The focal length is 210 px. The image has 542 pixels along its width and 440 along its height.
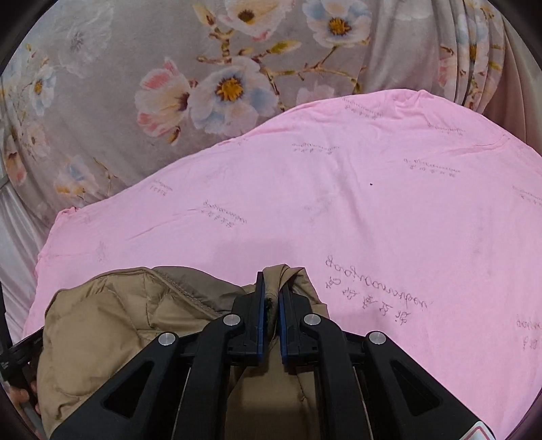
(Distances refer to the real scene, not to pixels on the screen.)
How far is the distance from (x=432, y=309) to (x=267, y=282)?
0.443ft

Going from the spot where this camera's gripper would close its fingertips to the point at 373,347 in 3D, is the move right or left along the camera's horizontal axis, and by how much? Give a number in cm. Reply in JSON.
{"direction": "right", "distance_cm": 3.5}

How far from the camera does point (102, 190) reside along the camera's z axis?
1.788 ft

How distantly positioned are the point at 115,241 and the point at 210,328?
451mm

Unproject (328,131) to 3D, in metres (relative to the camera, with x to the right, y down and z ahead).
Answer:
(0.118, -0.200, 0.396)

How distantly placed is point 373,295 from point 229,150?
427mm

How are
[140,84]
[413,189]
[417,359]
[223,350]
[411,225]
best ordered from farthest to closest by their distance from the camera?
1. [140,84]
2. [413,189]
3. [411,225]
4. [417,359]
5. [223,350]

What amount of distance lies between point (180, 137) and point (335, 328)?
0.573m

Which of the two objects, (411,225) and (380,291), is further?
(411,225)

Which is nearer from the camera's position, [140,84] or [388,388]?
[388,388]

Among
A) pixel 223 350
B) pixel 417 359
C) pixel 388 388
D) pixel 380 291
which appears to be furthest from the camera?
pixel 380 291

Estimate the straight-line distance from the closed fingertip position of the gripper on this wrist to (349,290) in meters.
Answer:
0.075

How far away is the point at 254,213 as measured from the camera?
11.21 inches

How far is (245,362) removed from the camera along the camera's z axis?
2.60 inches

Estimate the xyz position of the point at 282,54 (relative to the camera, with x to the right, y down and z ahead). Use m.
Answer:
(0.022, -0.393, 0.355)

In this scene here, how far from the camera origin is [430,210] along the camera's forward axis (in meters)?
0.191

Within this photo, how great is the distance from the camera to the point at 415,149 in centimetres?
28.5

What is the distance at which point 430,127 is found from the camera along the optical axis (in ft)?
1.087

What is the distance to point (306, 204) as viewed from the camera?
0.265 metres

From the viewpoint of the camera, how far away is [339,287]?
0.556 ft

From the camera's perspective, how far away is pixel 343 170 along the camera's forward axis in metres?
0.287

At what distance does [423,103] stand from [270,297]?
22.26 inches

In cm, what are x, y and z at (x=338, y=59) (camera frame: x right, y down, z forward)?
(15.6, -39.8, 35.8)

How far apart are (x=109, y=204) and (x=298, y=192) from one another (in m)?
0.588

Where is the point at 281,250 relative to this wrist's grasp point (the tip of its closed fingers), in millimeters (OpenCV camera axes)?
(9, -11, 93)

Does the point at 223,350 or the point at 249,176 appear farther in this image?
the point at 249,176

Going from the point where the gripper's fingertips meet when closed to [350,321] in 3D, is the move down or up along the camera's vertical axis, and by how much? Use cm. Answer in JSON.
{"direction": "down", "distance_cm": 3.7}
